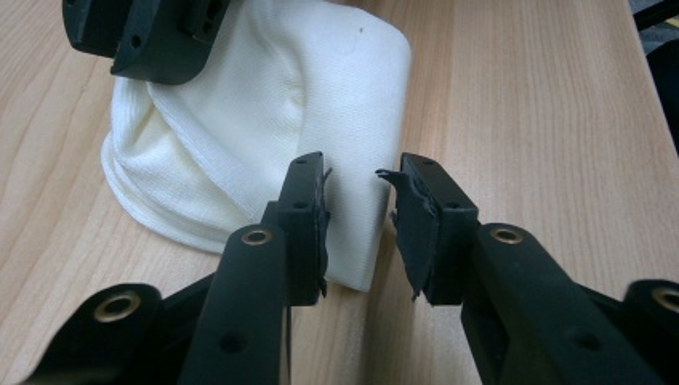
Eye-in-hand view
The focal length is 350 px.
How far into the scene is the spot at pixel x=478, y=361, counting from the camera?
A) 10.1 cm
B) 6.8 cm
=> B
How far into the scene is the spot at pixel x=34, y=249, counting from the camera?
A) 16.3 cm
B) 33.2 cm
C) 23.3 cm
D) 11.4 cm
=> D
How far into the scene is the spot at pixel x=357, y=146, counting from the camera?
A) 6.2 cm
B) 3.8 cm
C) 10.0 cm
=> C
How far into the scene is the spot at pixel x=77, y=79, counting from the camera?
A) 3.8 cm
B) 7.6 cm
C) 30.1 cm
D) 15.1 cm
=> D
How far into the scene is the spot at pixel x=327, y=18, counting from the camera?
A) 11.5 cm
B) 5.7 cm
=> A
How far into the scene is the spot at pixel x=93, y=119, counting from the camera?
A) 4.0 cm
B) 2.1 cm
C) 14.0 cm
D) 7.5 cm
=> C
